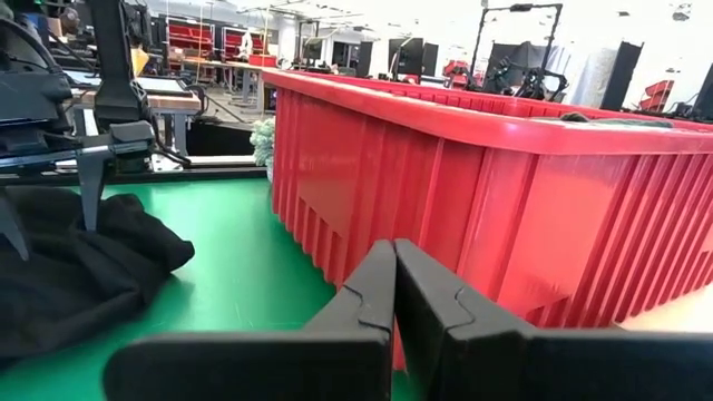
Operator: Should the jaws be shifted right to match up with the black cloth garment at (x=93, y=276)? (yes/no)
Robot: no
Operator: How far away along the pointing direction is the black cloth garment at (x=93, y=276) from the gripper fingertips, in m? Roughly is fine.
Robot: about 0.17 m
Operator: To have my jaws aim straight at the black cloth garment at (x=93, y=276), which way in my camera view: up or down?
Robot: down
